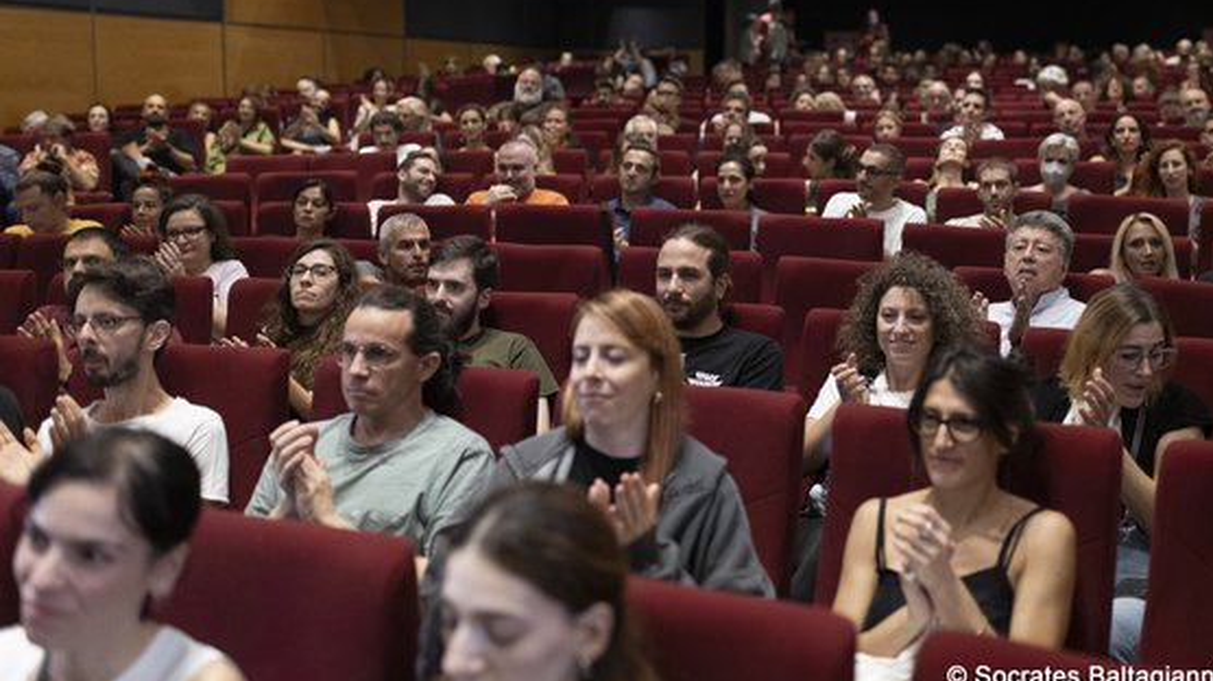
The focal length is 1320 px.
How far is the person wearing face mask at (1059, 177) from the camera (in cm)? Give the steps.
Edge pixels: (1058, 132), (1058, 213)
Actual size ~ 35.6 cm
Size in the image = 213 - 132 = 81 px
Depth = focal length * actual size / size in the image = 1320 * 35.6 / 81 = 580.1 cm
